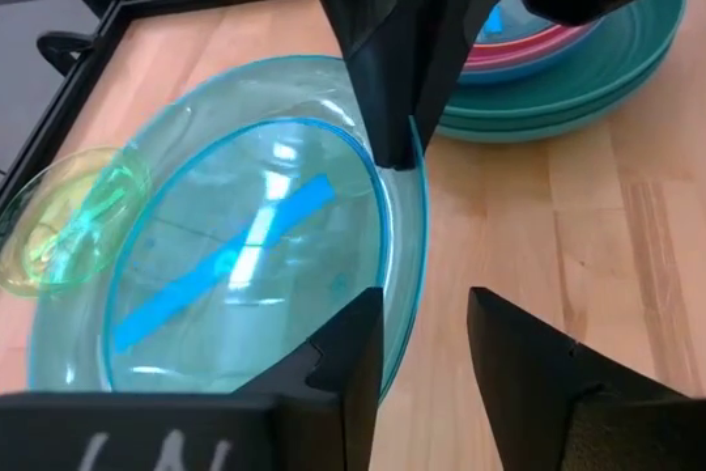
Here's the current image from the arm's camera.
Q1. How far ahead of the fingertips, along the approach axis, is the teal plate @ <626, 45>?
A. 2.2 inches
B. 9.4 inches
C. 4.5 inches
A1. B. 9.4 inches

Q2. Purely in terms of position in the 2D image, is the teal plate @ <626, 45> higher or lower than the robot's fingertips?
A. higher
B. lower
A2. A. higher

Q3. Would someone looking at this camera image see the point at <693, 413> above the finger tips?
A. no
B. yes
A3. A. no

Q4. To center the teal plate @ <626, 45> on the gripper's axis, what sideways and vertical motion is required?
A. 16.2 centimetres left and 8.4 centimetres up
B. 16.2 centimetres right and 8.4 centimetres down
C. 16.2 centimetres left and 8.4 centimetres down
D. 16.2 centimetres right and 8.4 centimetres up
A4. D. 16.2 centimetres right and 8.4 centimetres up

